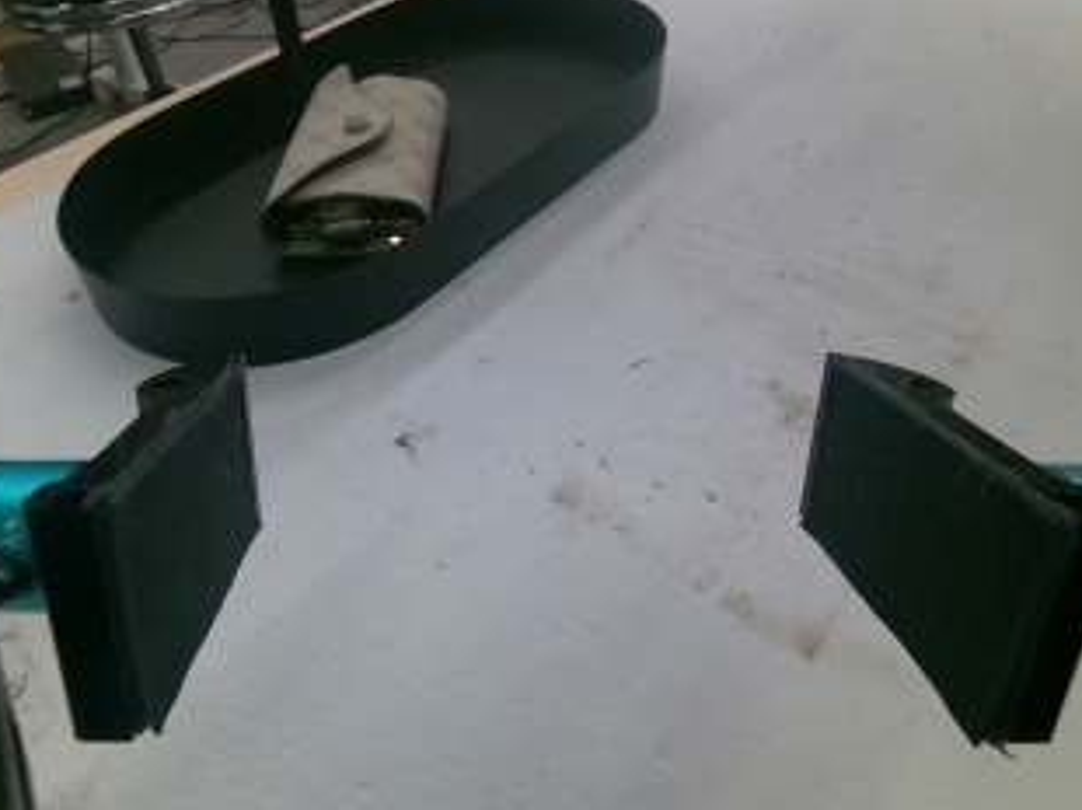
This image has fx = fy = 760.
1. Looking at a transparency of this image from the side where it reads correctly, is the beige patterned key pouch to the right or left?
left
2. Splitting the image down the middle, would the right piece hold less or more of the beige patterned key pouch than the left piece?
less
